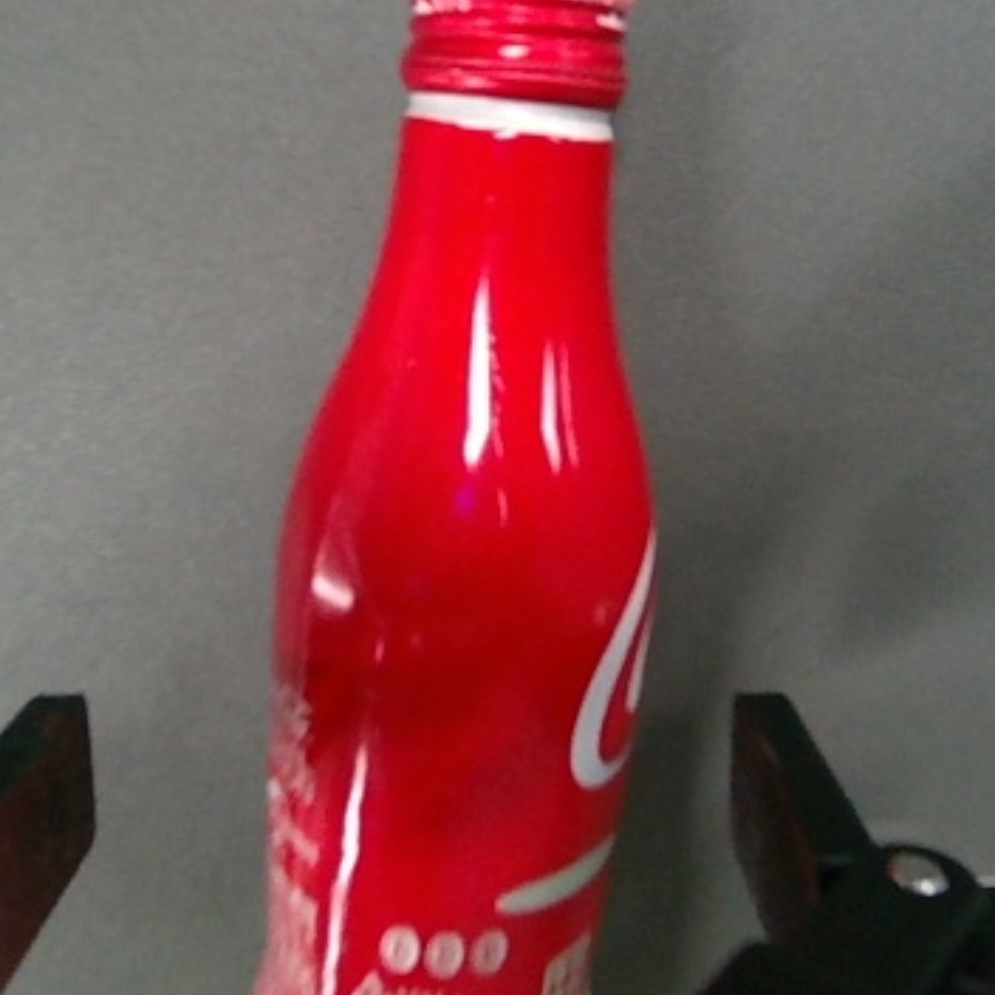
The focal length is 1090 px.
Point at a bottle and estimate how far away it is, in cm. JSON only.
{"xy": [470, 530], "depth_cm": 12.3}
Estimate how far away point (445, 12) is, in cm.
12.5
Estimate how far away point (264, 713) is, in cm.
18.1
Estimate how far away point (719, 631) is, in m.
0.173
